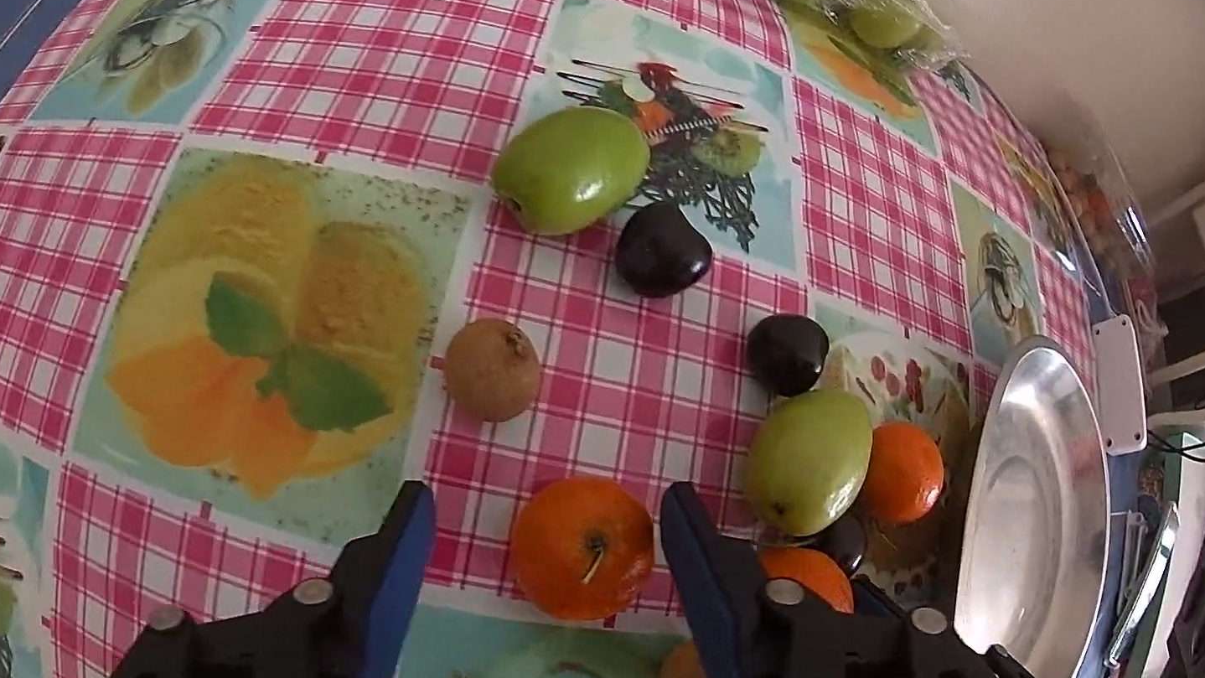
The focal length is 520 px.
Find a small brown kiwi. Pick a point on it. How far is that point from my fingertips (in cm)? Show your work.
Where the fingertips would meet: pixel (542, 496), depth ≈ 13.1 cm
Small brown kiwi: pixel (492, 366), depth ≈ 12.7 cm
Ahead = object depth − fingertip depth = 12.7 − 13.1 = -0.4 cm
Right of the fingertips ≈ -1.2 cm
Down from the fingertips ≈ -3.4 cm
Straight-line distance = √(ahead² + right² + down²) = √((-0.4)² + (-1.2)² + (-3.4)²) = 3.6 cm
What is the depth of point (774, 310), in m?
0.18
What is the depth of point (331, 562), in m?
0.13
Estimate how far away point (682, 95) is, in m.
0.19
